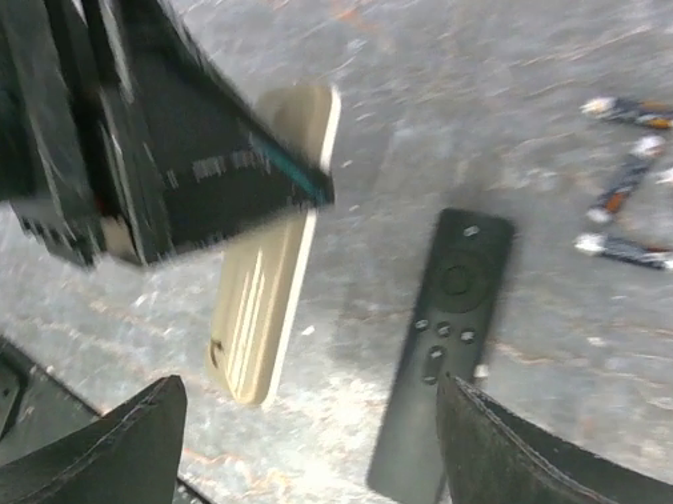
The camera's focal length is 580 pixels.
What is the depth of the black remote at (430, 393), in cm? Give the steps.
Real size ≈ 15.0 cm
Edges: (401, 501), (481, 213)
Size in pixels = √((481 - 401)² + (501 - 213)²) = 299 px
Depth = focal length × real size / size in pixels = 580 × 15.0 / 299 = 29.1 cm
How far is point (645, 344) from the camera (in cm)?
25.9
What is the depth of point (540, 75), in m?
0.28
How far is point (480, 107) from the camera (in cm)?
29.6
